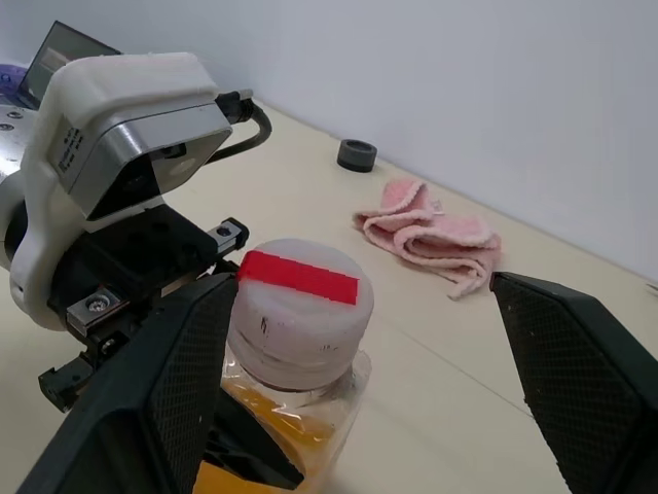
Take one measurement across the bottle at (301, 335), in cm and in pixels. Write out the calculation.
True size ≈ 6.1 cm
Edges: (283, 450), (317, 244)
Apparent size = √((317 - 283)² + (450 - 244)²) = 209 px
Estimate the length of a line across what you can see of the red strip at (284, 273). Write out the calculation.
True size ≈ 3.5 cm
Edges: (242, 264), (357, 289)
Apparent size = √((357 - 242)² + (289 - 264)²) = 118 px
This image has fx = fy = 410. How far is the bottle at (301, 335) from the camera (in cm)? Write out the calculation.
Distance = focal length × true size / apparent size = 410 × 6.1 / 209 = 12.0 cm
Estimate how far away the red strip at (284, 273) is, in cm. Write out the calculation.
Distance = focal length × true size / apparent size = 410 × 3.5 / 118 = 12.2 cm
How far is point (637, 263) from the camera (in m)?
0.567
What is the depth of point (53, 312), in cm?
14.2
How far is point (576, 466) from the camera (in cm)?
6.9
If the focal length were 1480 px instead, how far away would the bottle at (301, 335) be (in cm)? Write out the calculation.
Distance = focal length × true size / apparent size = 1480 × 6.1 / 209 = 43.2 cm
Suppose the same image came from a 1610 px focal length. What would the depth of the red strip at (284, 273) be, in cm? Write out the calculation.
Distance = focal length × true size / apparent size = 1610 × 3.5 / 118 = 47.8 cm
